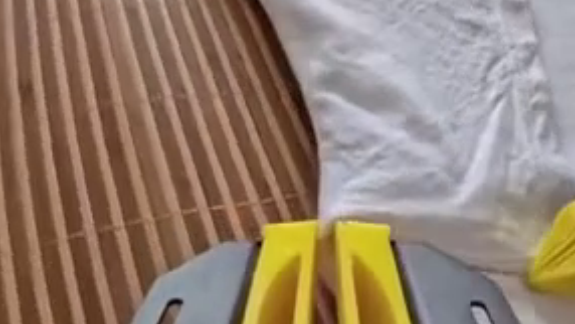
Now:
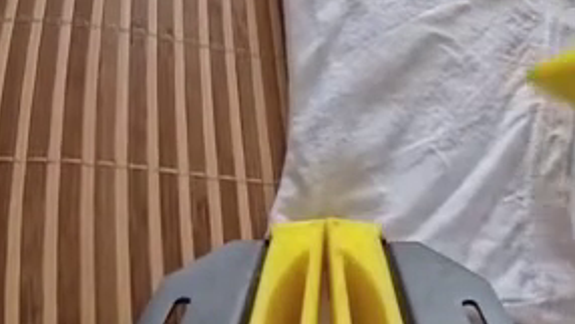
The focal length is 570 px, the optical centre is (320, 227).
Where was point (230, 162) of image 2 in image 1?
[266, 187]
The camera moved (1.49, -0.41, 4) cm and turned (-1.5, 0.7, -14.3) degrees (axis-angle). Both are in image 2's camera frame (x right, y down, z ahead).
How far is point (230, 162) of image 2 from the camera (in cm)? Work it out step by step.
Same point in image 1: (266, 187)
Lens distortion: small
With the camera's turn undone = (266, 187) rotated by (1.5, -0.7, 14.3) degrees = (272, 159)
Shift in x = 272 - 230 = 42 px
Pixels from centre = 272 - 320 = -48 px
Depth = (focal length * move right - pixels from centre * move ahead) / shift = (570 * 1.49 - (-48) * 4) / 42 = (849.3 - (-192)) / 42 = 1041.3 / 42 = 24.8 cm
